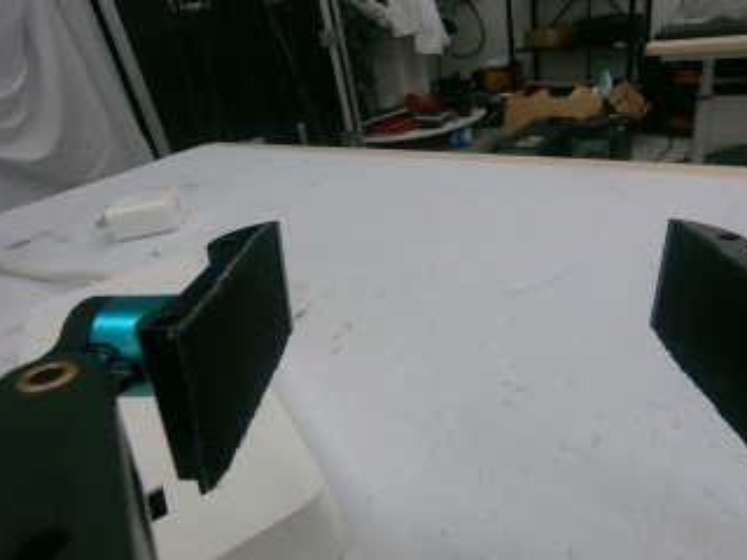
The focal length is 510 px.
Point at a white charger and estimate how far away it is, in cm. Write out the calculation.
Location: (145, 215)
Edges: (137, 194), (146, 235)
Size in the image = sqrt((146 - 137)^2 + (235 - 194)^2) = 42 px
Physical size: about 3.5 cm
Distance = focal length * physical size / size in the image = 510 * 3.5 / 42 = 42.5 cm
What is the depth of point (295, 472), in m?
0.14
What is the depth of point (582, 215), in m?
0.34
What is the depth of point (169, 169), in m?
0.62
